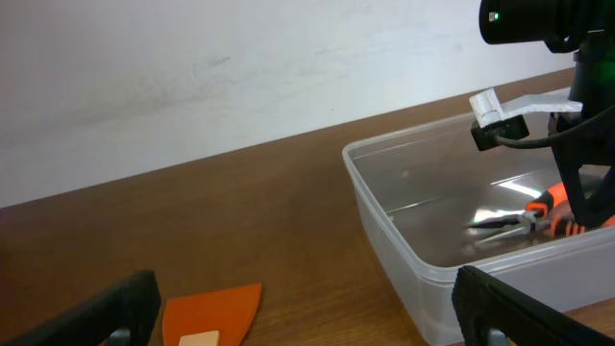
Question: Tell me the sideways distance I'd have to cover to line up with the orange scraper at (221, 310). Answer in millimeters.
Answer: left by 81

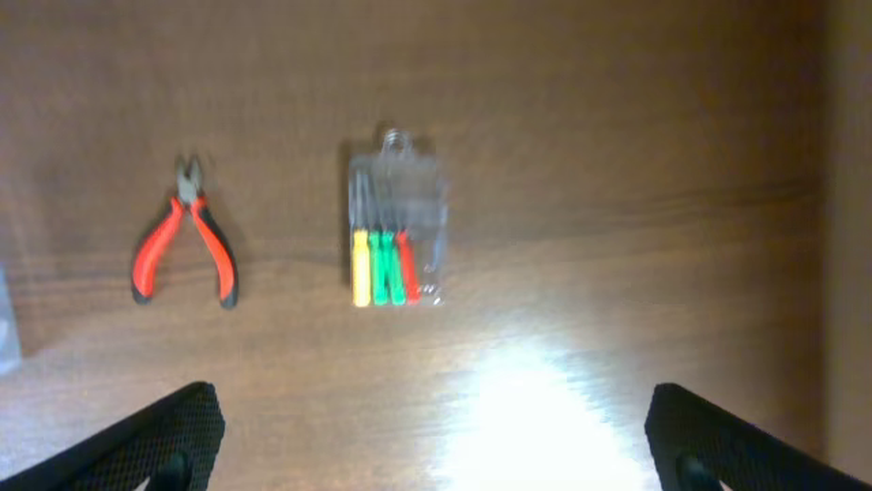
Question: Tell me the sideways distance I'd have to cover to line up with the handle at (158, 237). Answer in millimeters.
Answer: left by 198

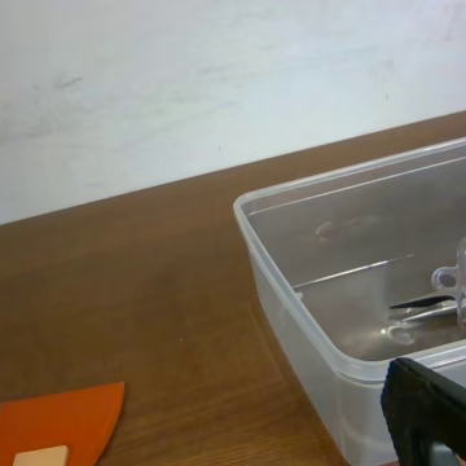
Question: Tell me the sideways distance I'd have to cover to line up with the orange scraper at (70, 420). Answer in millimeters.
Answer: left by 81

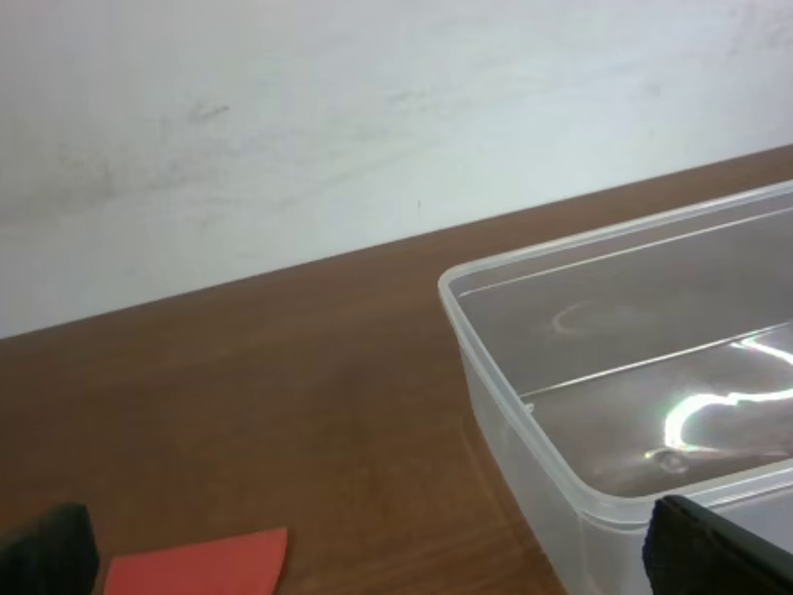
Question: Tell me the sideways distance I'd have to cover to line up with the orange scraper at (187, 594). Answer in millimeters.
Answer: left by 92

